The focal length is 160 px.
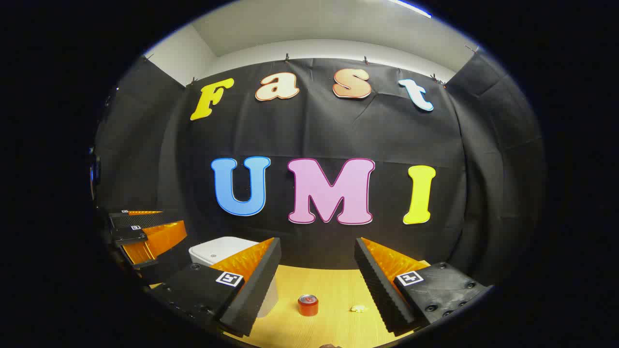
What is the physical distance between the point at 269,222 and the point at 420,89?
145.2 centimetres

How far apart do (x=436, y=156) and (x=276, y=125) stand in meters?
0.951

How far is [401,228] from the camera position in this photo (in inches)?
27.61

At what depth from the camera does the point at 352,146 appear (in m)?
0.726

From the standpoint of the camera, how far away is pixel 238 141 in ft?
2.295

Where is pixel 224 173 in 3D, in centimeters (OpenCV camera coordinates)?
(-44.2, -2.7, 68.9)

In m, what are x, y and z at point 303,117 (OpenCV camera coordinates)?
(-0.046, -0.359, 0.756)

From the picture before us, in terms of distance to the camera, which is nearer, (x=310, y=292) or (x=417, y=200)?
(x=310, y=292)

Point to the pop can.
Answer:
(308,305)

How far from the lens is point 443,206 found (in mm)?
690

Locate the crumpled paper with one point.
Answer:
[358, 308]

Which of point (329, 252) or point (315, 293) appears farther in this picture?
point (329, 252)

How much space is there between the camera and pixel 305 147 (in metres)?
0.735

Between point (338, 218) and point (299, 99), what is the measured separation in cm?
74.0

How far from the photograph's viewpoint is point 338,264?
0.734 m

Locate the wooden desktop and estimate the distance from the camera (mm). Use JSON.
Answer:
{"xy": [333, 290], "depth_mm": 553}

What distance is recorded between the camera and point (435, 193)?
693 millimetres

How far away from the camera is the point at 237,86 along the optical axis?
0.747m

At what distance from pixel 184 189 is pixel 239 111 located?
59.5cm

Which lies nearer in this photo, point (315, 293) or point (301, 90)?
point (315, 293)
